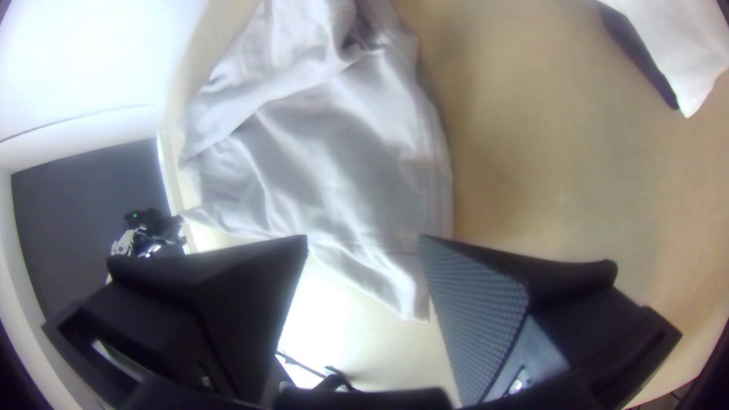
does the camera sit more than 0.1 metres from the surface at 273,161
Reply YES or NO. YES
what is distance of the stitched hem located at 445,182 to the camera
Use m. approx. 0.156 metres
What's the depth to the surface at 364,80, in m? approx. 0.157 metres
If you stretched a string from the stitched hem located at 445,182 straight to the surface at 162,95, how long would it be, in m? approx. 1.352 metres
